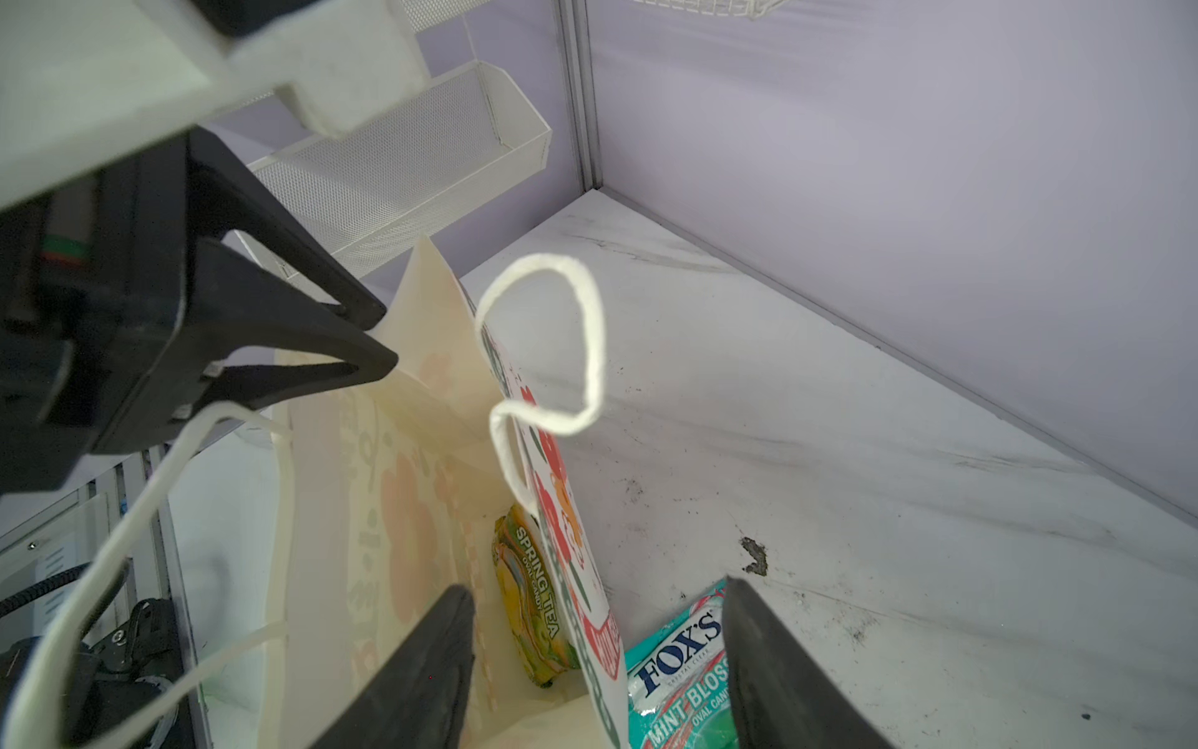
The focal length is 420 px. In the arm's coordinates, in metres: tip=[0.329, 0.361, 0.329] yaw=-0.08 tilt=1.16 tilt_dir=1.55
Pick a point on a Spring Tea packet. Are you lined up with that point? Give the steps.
Spring Tea packet: pixel (526, 586)
Going straight down, the gripper lands at: (637, 690)
Offset right in the picture ≈ -0.075 m
Offset up in the picture ≈ 0.057 m
Picture right, in the arm's axes = (cos(yaw), sin(yaw)) = (cos(-0.08), sin(-0.08)) = (0.997, -0.080)
Picture up, in the arm's axes = (-sin(yaw), cos(yaw)) = (0.080, 0.997)
Move = offset right × picture right + offset up × picture up = -0.075 × (0.997, -0.080) + 0.057 × (0.080, 0.997) = (-0.070, 0.063) m
New position = tip + move = (0.329, 0.361) + (-0.070, 0.063) = (0.259, 0.424) m
Length of the move = √((-0.070)² + 0.063²) = 0.094 m
Lined up (within 0.02 m)? 0.094 ≥ 0.02, so no
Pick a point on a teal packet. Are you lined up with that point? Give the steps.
Teal packet: pixel (680, 711)
Going straight down, the gripper lands at: (637, 690)
Offset right in the picture ≈ 0.030 m
Offset up in the picture ≈ -0.012 m
Picture right, in the arm's axes = (cos(yaw), sin(yaw)) = (cos(-0.08), sin(-0.08)) = (0.997, -0.080)
Picture up, in the arm's axes = (-sin(yaw), cos(yaw)) = (0.080, 0.997)
Move = offset right × picture right + offset up × picture up = 0.030 × (0.997, -0.080) + (-0.012) × (0.080, 0.997) = (0.029, -0.014) m
New position = tip + move = (0.329, 0.361) + (0.029, -0.014) = (0.358, 0.347) m
Length of the move = √(0.029² + (-0.014)²) = 0.032 m
Lined up (within 0.02 m)? 0.032 ≥ 0.02, so no
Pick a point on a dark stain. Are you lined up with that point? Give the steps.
Dark stain: pixel (759, 568)
Going straight down, the gripper lands at: (637, 690)
Offset right in the picture ≈ 0.113 m
Offset up in the picture ≈ 0.081 m
Picture right, in the arm's axes = (cos(yaw), sin(yaw)) = (cos(-0.08), sin(-0.08)) = (0.997, -0.080)
Picture up, in the arm's axes = (-sin(yaw), cos(yaw)) = (0.080, 0.997)
Move = offset right × picture right + offset up × picture up = 0.113 × (0.997, -0.080) + 0.081 × (0.080, 0.997) = (0.119, 0.072) m
New position = tip + move = (0.329, 0.361) + (0.119, 0.072) = (0.448, 0.433) m
Length of the move = √(0.119² + 0.072²) = 0.139 m
Lined up (within 0.02 m)? 0.139 ≥ 0.02, so no
